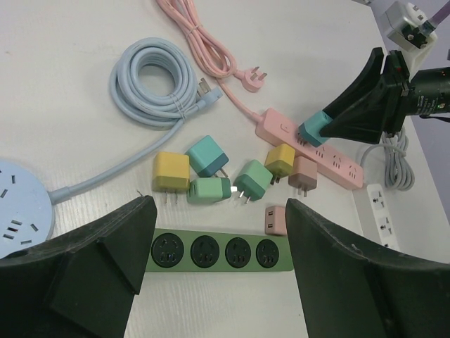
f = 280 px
### Imagine a barrier running down the left edge of the frame. Which would be nearer to it sideways, the teal cube charger located at (252, 182) or the yellow cube charger located at (171, 165)?
(A) the teal cube charger
(B) the yellow cube charger
B

### From the camera, which is not to the right of the other, the teal cube charger located at (252, 182) or the yellow cube charger located at (171, 165)?
(A) the teal cube charger
(B) the yellow cube charger
B

### Scanning the photo bottom row first and moving up, which gets encountered earlier, the pink plug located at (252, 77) or the teal cube charger located at (252, 182)?
(A) the pink plug
(B) the teal cube charger
B

